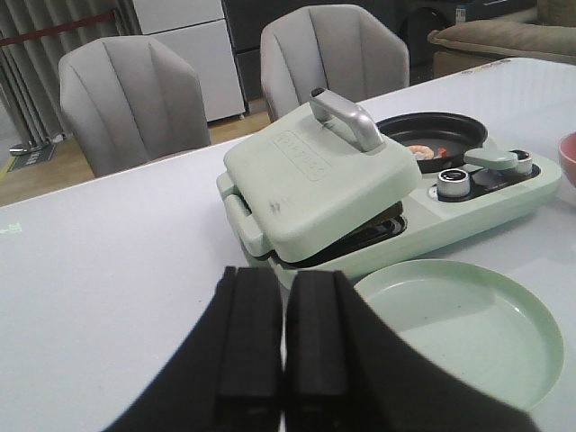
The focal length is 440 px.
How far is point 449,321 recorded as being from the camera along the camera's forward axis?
15.94 inches

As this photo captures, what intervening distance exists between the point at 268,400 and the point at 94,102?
166.4cm

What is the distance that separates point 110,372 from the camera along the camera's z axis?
0.43 meters

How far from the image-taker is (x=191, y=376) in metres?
0.07

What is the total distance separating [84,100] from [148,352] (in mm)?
1293

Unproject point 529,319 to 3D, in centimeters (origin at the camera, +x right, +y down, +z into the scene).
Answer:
(20.9, 10.7, 38.6)

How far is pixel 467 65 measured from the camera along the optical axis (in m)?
1.73

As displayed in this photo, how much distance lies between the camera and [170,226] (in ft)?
2.17

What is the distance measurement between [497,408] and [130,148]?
1733 millimetres

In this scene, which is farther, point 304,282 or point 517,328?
point 517,328

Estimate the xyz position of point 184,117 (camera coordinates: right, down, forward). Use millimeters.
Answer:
(-400, -300, 1687)

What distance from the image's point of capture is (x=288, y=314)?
102mm

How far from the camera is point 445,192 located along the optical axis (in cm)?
48.2

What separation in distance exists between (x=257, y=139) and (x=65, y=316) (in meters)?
0.31

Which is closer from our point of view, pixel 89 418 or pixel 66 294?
pixel 89 418

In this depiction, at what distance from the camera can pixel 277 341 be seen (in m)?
0.09

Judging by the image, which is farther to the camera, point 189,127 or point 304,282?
point 189,127

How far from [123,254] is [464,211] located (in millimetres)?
444

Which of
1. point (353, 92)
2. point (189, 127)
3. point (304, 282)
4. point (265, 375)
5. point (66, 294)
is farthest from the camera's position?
point (189, 127)

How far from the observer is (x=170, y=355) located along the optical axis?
437 millimetres

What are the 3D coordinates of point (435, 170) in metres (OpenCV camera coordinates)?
(0.177, -0.031, 0.537)

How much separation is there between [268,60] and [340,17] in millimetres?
281

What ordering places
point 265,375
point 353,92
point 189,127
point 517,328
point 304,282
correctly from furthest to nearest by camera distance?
point 189,127 → point 353,92 → point 517,328 → point 304,282 → point 265,375
